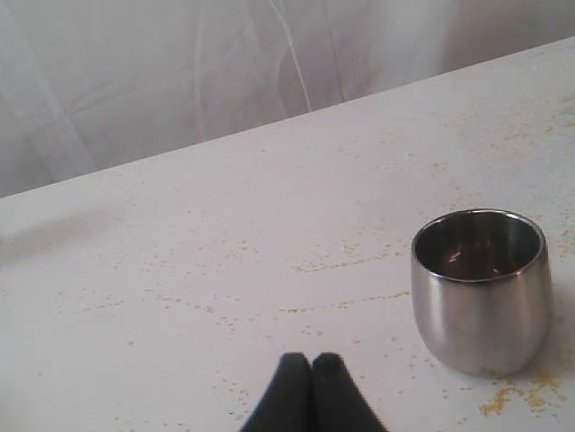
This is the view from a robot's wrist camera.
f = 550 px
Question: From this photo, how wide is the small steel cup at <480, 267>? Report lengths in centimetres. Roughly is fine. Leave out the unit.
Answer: 7

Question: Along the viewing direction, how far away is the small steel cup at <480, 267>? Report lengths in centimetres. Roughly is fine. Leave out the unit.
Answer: 33

